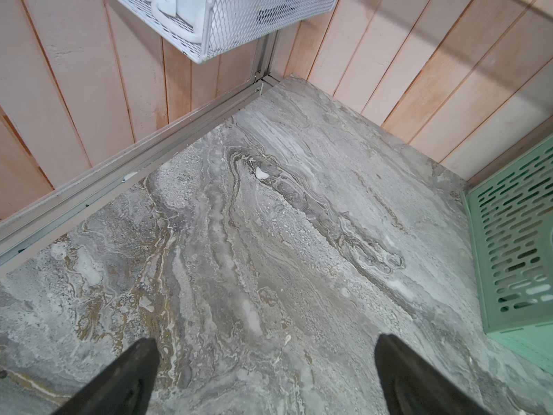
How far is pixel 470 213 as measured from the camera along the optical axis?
0.41 metres

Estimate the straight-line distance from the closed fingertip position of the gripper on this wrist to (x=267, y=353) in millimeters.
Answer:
132

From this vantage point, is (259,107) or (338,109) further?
(338,109)

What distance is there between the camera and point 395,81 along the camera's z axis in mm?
443

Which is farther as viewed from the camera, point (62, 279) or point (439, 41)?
point (439, 41)

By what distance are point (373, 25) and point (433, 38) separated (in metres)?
0.10

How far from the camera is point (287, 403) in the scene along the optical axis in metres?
0.19

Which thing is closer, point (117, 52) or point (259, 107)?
point (117, 52)

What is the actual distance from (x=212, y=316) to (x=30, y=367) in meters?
0.13

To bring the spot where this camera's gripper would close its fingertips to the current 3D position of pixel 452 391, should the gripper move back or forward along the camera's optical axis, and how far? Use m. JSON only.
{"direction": "back", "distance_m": 0.030}

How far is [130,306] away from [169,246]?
5.9 centimetres

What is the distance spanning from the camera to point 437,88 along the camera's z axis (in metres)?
0.42

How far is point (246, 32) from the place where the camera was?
8.97 inches

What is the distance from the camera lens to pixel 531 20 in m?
0.34

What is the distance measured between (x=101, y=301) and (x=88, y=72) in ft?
0.72

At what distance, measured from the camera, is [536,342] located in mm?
264

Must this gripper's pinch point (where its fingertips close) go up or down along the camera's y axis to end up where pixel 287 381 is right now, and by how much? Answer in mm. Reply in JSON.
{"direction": "down", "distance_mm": 89}

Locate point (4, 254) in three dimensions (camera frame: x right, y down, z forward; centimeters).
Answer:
(-26.6, 4.2, 21.3)

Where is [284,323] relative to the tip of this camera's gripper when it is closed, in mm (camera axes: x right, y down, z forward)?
(12, 54, 131)

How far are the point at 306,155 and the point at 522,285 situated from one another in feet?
1.00

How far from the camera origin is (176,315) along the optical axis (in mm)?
201

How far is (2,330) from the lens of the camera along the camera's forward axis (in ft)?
0.53

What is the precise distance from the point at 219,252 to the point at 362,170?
27.6cm

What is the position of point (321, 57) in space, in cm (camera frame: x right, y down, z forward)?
(8.9, -28.1, 47.7)

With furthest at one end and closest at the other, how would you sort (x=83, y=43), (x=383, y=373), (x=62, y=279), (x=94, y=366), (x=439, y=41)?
(x=439, y=41) → (x=83, y=43) → (x=62, y=279) → (x=94, y=366) → (x=383, y=373)

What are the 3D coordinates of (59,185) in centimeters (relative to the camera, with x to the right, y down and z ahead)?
(-26.6, -2.5, 27.3)

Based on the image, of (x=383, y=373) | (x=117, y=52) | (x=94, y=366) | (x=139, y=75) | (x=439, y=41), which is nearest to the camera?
(x=383, y=373)
